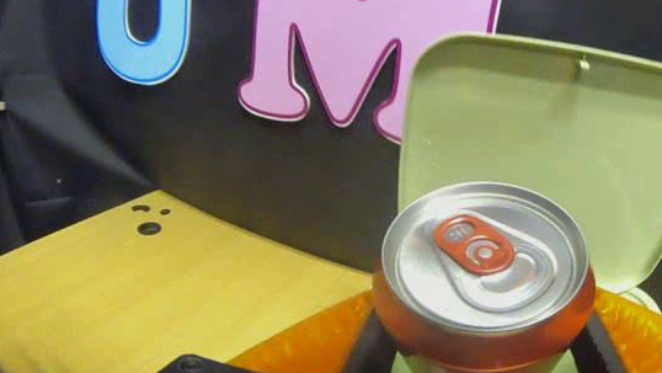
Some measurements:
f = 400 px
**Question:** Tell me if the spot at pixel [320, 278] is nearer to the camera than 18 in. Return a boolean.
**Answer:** false

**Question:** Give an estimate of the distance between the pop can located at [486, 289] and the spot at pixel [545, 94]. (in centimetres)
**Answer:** 14.2 cm

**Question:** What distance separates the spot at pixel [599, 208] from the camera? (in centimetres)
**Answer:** 19.7 cm

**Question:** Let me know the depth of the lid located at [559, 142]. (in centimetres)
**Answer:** 18.8 cm

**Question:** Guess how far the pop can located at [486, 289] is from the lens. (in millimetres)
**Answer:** 90 mm

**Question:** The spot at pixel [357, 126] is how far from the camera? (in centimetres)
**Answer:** 48.0 cm

